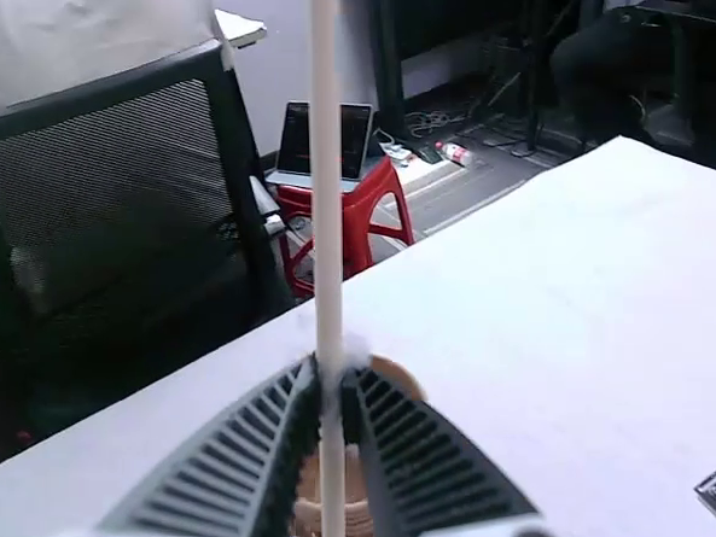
need distance the spot at (694,386) to the spot at (589,159)
In cm, please. approximately 35 centimeters
Compute the depth of the spot at (266,130) in camera coordinates. In cm, please. approximately 213 centimeters
Say the depth of the spot at (584,321). In cm, please. approximately 49 centimeters
